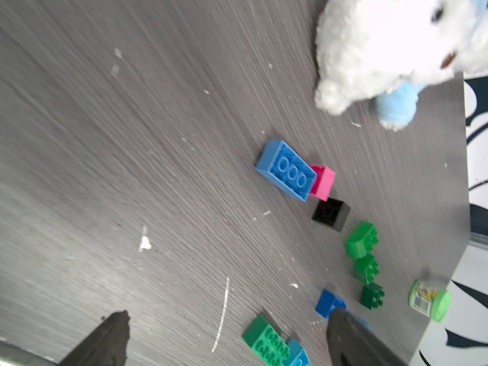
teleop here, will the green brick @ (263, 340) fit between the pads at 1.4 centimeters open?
no

